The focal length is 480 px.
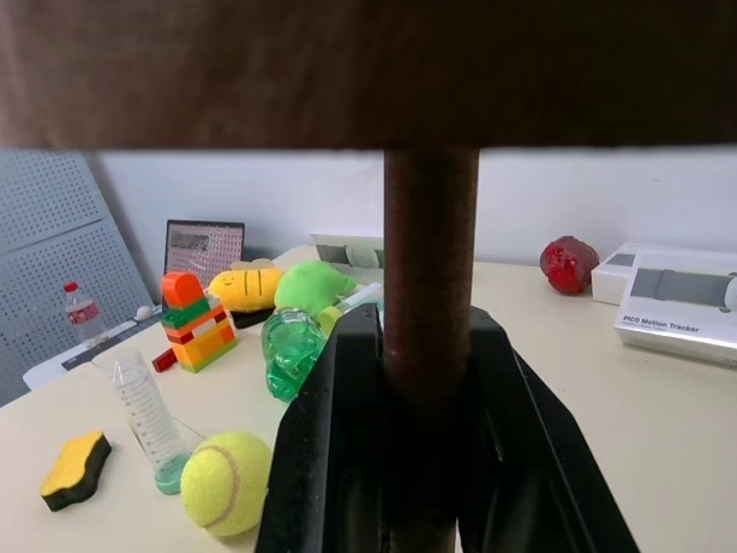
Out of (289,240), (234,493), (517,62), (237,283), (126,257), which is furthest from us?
(126,257)

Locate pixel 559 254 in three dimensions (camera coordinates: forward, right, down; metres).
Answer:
(0.503, 0.202, -0.023)

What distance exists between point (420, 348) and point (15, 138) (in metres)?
0.056

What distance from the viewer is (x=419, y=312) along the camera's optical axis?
0.207ft

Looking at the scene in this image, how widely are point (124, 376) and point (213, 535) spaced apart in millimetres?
128

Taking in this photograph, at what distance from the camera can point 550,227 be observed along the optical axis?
21.55 inches

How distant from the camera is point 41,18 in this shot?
4.6 centimetres

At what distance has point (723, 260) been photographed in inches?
15.73

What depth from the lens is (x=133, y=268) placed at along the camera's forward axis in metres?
1.370

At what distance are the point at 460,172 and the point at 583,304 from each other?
493 millimetres

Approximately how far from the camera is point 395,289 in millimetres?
63

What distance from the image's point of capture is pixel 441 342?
6.4cm

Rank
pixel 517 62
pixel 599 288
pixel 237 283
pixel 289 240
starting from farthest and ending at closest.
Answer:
1. pixel 289 240
2. pixel 237 283
3. pixel 599 288
4. pixel 517 62

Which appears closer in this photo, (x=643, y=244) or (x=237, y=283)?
(x=643, y=244)

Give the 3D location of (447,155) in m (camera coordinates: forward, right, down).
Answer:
(0.056, 0.009, -0.014)

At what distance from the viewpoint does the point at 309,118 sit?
0.045 m

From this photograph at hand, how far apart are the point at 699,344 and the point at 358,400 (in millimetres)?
397

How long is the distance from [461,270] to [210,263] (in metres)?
0.978

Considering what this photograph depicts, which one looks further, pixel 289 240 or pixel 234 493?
pixel 289 240

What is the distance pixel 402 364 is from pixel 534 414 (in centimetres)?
1.8

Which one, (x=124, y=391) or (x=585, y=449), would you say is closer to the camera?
(x=585, y=449)

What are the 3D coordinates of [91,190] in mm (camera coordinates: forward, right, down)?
(1272, -758, -237)

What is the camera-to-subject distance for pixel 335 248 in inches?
25.24
